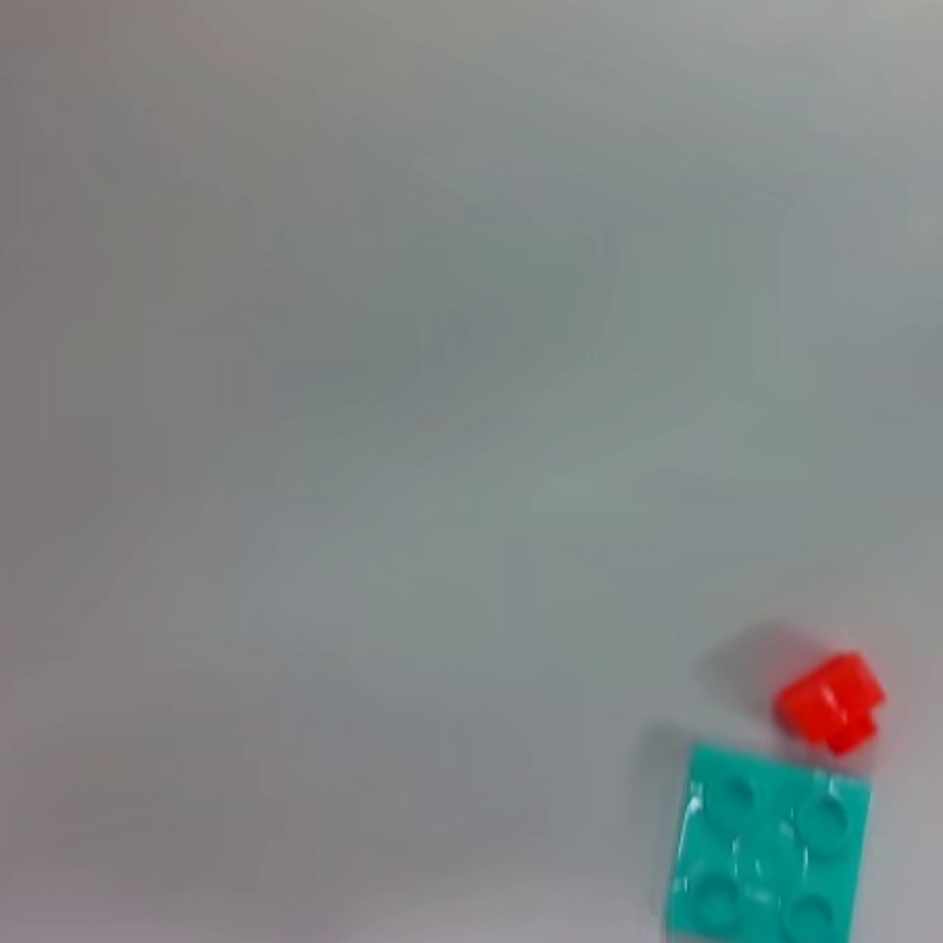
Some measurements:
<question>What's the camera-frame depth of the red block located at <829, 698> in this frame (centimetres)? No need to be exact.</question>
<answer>22 centimetres.</answer>
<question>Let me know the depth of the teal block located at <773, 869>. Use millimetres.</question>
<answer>215 millimetres.</answer>
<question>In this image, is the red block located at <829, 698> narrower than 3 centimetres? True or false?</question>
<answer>True.</answer>
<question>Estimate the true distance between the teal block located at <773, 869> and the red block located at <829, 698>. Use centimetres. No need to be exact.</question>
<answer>3 centimetres.</answer>
